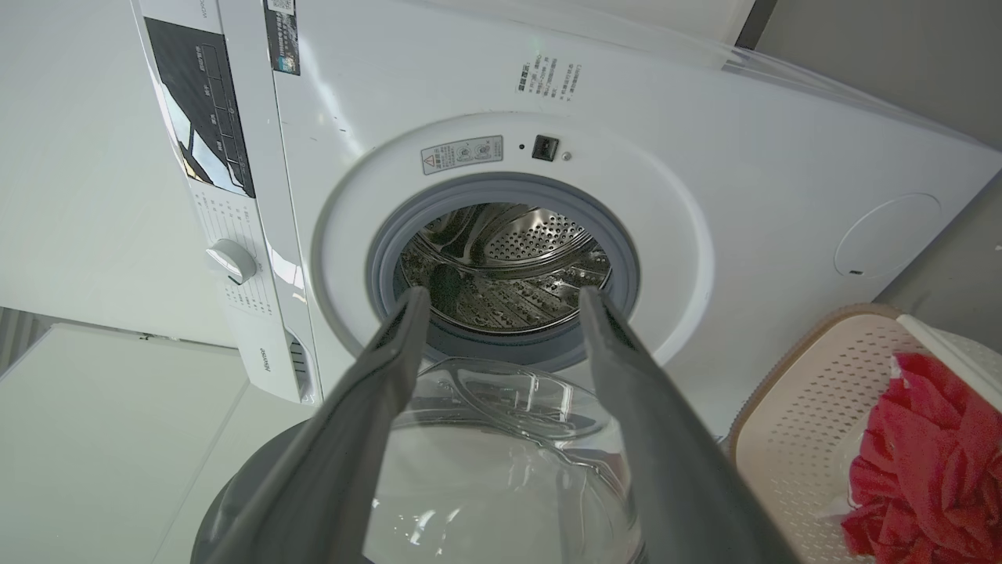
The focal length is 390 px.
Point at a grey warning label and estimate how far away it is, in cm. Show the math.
Location: (471, 151)
Edge pixels: (422, 161), (501, 146)
Apparent size = √((501 − 422)² + (161 − 146)²) = 80 px
True size ≈ 8.0 cm
Depth = focal length × true size / apparent size = 390 × 8.0 / 80 = 39.0 cm
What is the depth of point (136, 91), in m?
0.89
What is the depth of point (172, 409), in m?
1.25
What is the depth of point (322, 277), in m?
0.48
